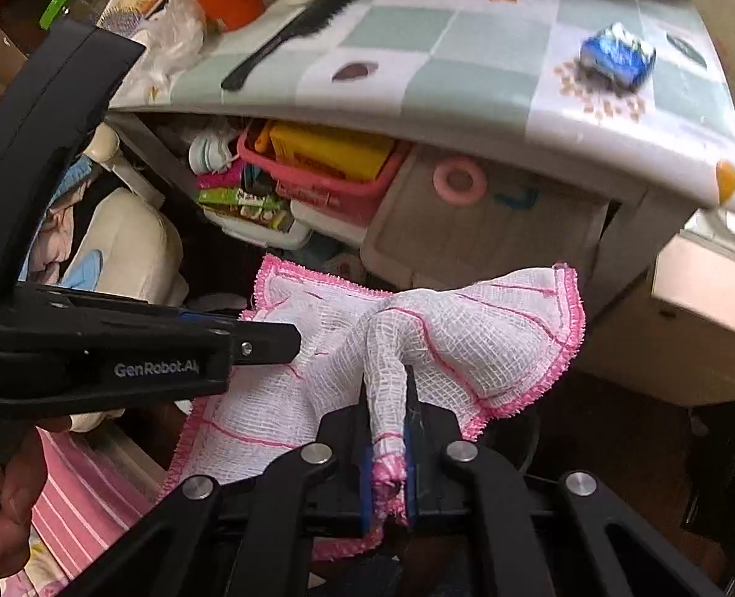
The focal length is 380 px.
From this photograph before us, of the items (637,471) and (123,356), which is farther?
(637,471)

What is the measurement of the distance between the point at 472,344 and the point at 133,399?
104 millimetres

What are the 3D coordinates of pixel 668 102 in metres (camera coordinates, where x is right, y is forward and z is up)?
(0.252, 0.211, 0.164)

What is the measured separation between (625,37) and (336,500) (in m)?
0.400

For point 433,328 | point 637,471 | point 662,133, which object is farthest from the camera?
point 637,471

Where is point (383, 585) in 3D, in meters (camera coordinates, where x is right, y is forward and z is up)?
(0.023, 0.576, -0.553)

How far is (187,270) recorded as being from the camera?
1.147m

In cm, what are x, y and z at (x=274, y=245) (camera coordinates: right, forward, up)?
(-21.6, 85.3, 12.1)

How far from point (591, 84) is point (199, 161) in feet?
2.512

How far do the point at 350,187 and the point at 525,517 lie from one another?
0.478 meters

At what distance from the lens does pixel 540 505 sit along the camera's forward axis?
64 mm

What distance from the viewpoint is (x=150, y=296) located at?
0.623m

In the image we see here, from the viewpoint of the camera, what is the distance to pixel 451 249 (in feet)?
1.428

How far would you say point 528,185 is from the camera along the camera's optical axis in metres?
0.435

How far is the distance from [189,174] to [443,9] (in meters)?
0.738

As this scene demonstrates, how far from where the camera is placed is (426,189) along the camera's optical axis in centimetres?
46.5

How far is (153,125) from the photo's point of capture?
76.2cm

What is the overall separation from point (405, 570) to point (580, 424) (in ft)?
1.840

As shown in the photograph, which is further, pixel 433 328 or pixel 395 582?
pixel 395 582

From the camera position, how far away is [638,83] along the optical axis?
0.219m

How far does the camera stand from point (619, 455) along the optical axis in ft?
2.381

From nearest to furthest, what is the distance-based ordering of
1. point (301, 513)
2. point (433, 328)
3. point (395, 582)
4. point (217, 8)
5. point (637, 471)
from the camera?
1. point (301, 513)
2. point (433, 328)
3. point (217, 8)
4. point (395, 582)
5. point (637, 471)

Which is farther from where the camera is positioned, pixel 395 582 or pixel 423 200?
pixel 395 582
